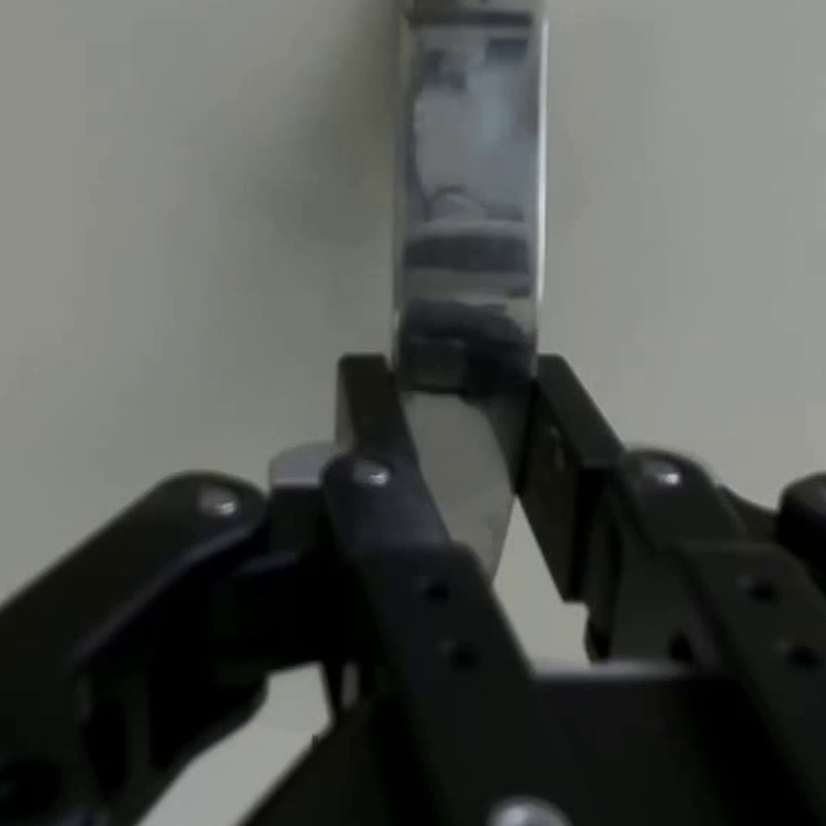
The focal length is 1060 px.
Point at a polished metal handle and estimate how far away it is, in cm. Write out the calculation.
Pixel: (471, 147)
Edges: (397, 237), (542, 240)
Apparent span = √((542 - 397)² + (240 - 237)²) = 145 px
Physical span ≈ 2.2 cm
Distance = focal length × physical span / apparent span = 1060 × 2.2 / 145 = 16.1 cm
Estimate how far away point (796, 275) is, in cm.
19.2
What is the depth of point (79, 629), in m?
0.098
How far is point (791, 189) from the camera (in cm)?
18.5
